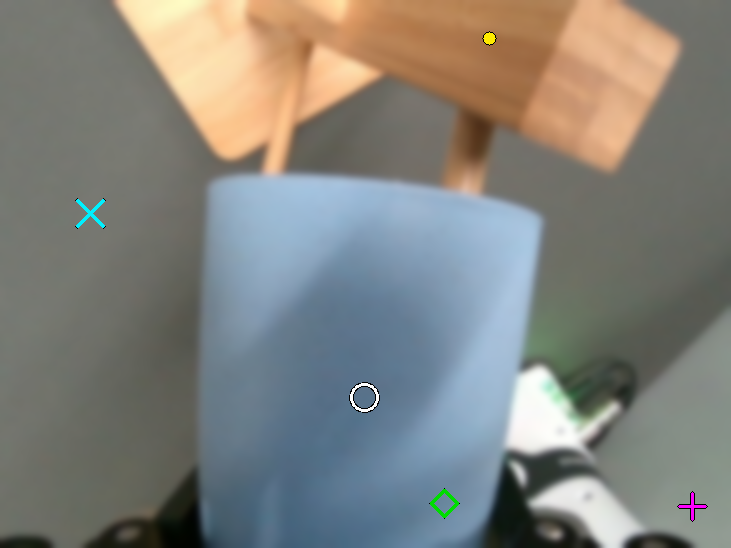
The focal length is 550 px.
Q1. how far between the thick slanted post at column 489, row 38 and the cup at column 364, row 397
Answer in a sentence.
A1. The direct distance between the thick slanted post at column 489, row 38 and the cup at column 364, row 397 works out to 7.1 cm.

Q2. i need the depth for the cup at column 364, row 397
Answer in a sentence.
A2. Relative to the camera, the cup at column 364, row 397 sits at a depth of 8.8 cm.

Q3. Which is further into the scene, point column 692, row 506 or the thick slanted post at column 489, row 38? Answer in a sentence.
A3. In terms of distance to the camera, between point column 692, row 506 and the thick slanted post at column 489, row 38 the larger belongs to point column 692, row 506.

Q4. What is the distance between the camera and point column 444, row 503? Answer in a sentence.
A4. The estimated depth of point column 444, row 503 from the camera is 10.0 cm.

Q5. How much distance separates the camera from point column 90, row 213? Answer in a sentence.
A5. Point column 90, row 213 has a depth from the camera of 40.1 cm.

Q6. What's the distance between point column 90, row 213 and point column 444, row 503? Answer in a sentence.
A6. The direct distance between point column 90, row 213 and point column 444, row 503 works out to 37.9 cm.

